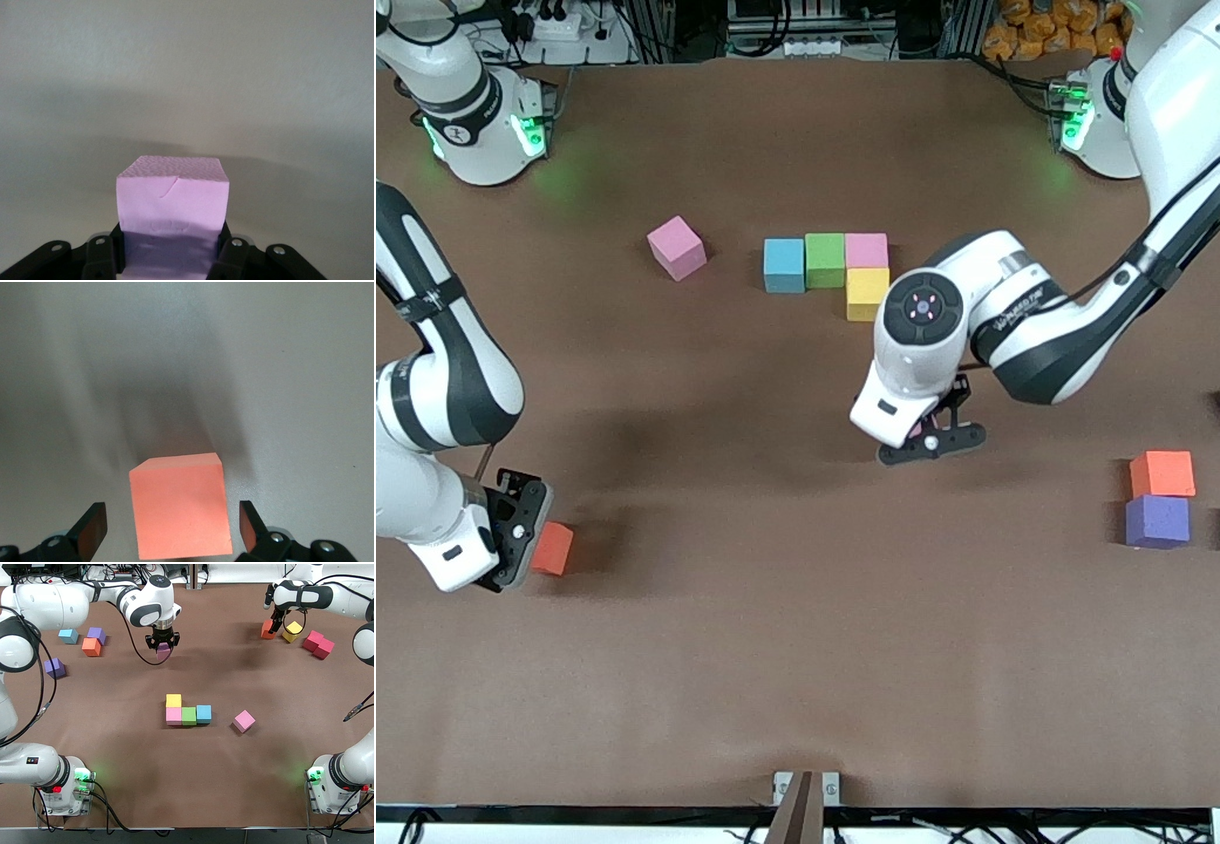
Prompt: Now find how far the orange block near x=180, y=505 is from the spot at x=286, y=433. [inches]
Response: 4.5 inches or so.

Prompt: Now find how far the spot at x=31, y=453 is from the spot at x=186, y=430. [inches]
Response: 5.9 inches or so.

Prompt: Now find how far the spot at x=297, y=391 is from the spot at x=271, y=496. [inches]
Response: 3.8 inches or so.

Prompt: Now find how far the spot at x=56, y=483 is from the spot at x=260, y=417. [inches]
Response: 7.8 inches or so.

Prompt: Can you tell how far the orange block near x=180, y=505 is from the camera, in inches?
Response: Roughly 5.7 inches from the viewpoint.

